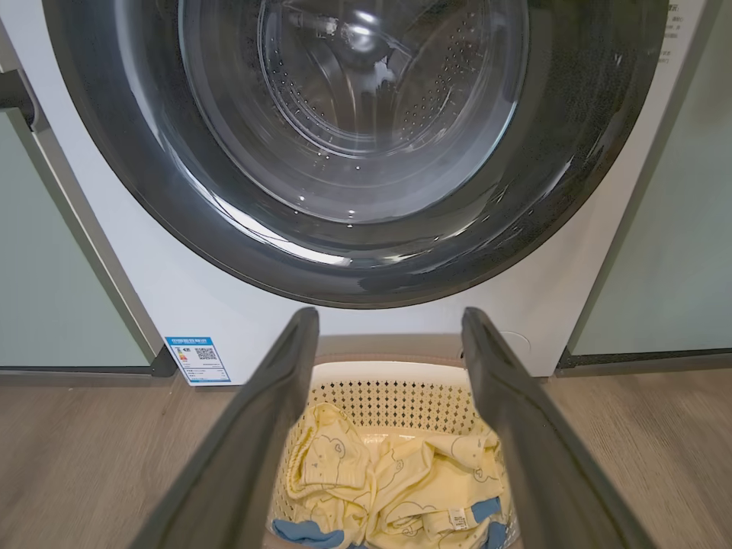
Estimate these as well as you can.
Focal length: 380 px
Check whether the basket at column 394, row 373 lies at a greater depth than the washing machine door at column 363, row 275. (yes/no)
Yes
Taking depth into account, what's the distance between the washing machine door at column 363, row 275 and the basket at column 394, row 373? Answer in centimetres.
About 17cm, straight-line.
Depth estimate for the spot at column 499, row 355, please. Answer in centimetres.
It's 8cm away.
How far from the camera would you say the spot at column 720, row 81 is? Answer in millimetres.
Close to 310mm.
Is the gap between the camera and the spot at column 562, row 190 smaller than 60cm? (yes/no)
Yes
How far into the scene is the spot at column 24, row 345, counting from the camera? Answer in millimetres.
The camera is 586mm from the spot at column 24, row 345.
